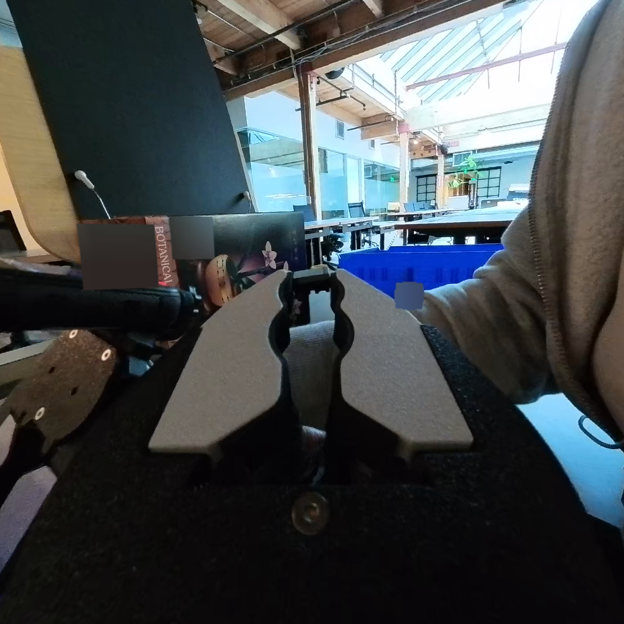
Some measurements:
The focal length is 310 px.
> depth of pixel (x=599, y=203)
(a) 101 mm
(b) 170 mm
b
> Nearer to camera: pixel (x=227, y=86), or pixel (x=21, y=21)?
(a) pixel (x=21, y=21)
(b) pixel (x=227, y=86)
a
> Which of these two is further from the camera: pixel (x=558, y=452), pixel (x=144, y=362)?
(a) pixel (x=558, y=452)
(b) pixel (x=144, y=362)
a
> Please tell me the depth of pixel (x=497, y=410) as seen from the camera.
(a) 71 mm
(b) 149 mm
a
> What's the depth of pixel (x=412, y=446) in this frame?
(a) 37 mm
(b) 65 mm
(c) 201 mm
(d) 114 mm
b
